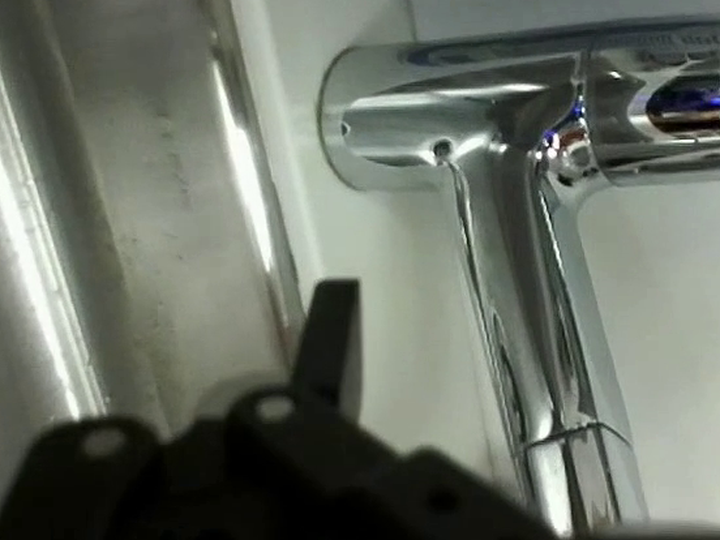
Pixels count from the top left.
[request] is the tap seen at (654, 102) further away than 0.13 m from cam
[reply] yes
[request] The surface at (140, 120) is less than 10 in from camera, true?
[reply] no
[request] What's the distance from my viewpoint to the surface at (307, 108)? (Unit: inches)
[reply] Looks like 14.7 in.
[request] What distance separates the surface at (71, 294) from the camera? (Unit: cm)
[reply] About 40.3 cm.
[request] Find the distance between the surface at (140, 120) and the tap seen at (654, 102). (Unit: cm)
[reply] Around 19.5 cm.
